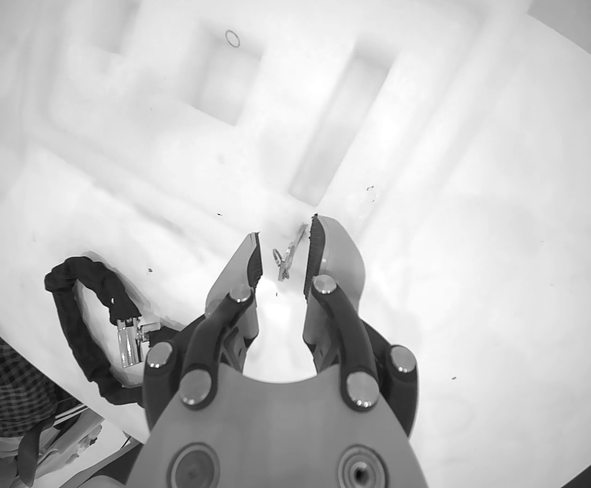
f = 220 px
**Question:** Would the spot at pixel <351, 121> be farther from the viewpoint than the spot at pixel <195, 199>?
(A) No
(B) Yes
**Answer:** (A) No

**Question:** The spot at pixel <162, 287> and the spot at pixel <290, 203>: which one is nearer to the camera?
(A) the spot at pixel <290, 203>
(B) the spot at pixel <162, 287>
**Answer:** (A) the spot at pixel <290, 203>

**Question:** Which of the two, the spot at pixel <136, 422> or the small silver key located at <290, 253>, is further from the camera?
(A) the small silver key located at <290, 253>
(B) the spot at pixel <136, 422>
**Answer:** (B) the spot at pixel <136, 422>

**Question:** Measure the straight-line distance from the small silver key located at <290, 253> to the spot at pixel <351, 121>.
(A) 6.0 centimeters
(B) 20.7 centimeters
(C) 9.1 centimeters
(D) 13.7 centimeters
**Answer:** (C) 9.1 centimeters

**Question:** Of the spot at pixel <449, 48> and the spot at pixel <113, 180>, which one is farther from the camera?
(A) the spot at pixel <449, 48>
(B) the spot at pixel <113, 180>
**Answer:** (B) the spot at pixel <113, 180>

